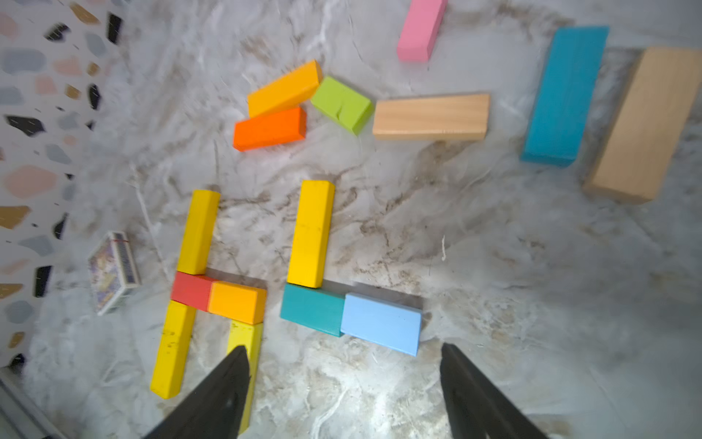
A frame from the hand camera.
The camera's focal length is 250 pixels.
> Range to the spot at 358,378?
Depth: 20.0 centimetres.
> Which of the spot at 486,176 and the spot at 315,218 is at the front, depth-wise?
The spot at 486,176 is in front.
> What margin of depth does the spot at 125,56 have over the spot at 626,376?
About 30.3 centimetres.
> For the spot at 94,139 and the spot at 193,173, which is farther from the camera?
The spot at 94,139 is the more distant one.
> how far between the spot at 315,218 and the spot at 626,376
22.5 centimetres or so.
